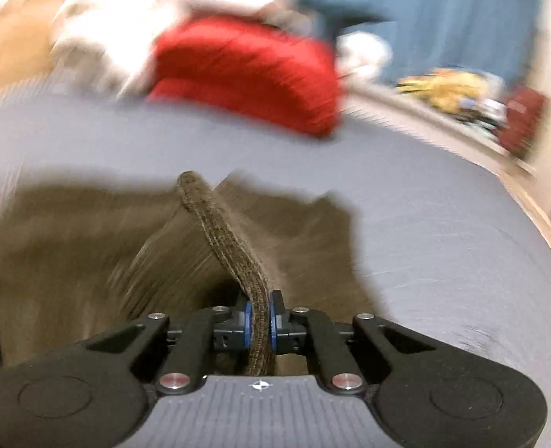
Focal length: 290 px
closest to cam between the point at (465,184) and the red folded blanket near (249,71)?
The nearer one is the red folded blanket near (249,71).

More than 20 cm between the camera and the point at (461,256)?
yes

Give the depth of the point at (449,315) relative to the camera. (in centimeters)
Roughly 35.4 cm.

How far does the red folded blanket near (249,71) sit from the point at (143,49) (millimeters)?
Around 382 mm.

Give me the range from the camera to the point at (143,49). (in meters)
The camera is 0.734 m from the point at (143,49).

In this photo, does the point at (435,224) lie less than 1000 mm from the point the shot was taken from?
yes

